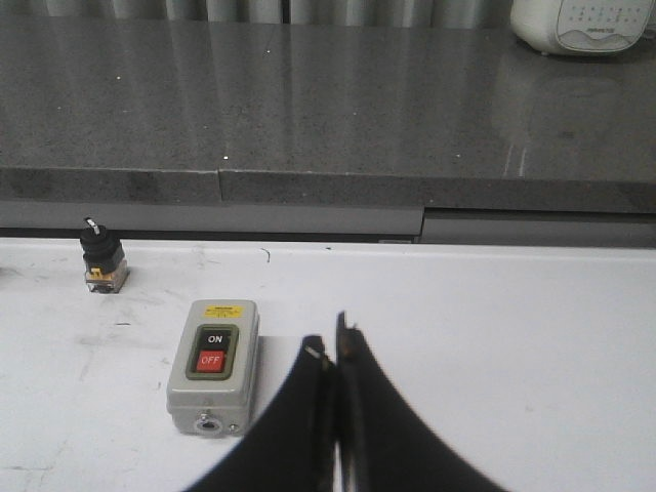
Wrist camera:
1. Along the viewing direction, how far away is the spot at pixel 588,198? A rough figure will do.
About 54 cm.
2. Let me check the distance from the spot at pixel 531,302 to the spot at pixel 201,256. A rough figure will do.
About 35 cm.
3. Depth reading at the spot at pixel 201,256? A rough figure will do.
About 56 cm.
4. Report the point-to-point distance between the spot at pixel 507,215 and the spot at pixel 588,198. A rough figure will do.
About 8 cm.
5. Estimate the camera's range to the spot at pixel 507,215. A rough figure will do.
About 58 cm.
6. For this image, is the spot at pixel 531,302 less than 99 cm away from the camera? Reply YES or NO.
YES.
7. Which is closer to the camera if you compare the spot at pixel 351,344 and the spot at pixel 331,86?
The spot at pixel 351,344.
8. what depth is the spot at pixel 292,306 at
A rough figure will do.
About 50 cm.
